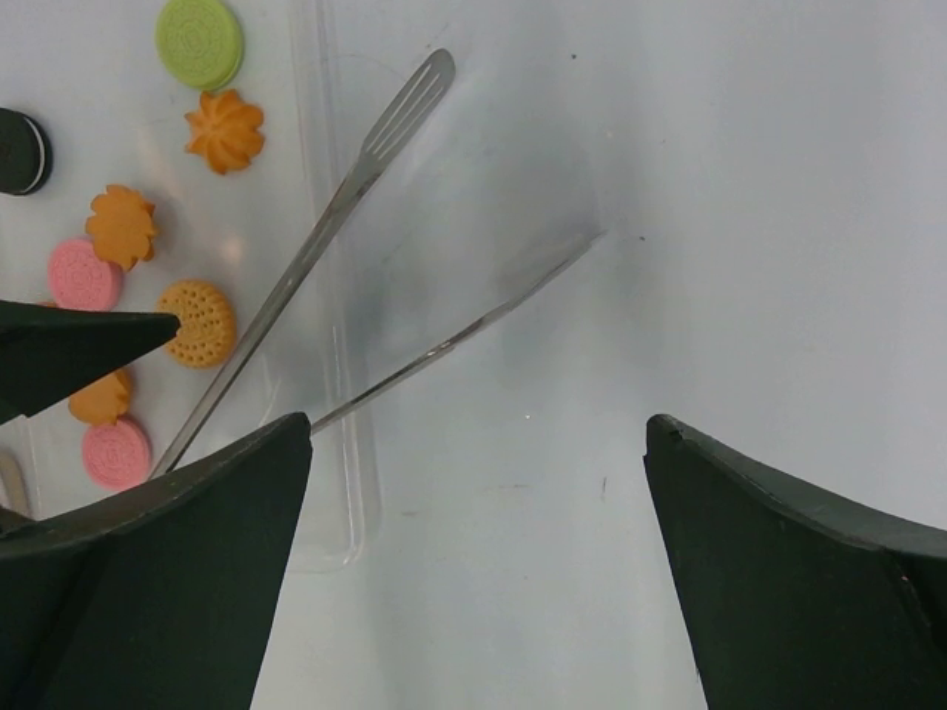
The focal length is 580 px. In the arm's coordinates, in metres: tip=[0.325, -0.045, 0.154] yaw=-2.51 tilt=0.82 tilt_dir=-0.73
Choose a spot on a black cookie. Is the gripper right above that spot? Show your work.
Black cookie: at (24, 144)
Where the gripper would land: (541, 366)
Offset right in the picture ~ -0.284 m
Offset up in the picture ~ 0.123 m
Picture right, in the arm's axes = (cos(yaw), sin(yaw)) = (cos(-2.51), sin(-2.51)) = (-0.807, -0.590)
Picture up, in the arm's axes = (-sin(yaw), cos(yaw)) = (0.590, -0.807)
Move = offset right * picture right + offset up * picture up = -0.284 * (-0.807, -0.590) + 0.123 * (0.590, -0.807) = (0.302, 0.068) m
New position = tip + move = (0.325, -0.045) + (0.302, 0.068) = (0.627, 0.023) m
Distance to move = sqrt(0.302**2 + 0.068**2) = 0.310 m
Lined up (within 0.02 m)? 0.310 >= 0.02, so no
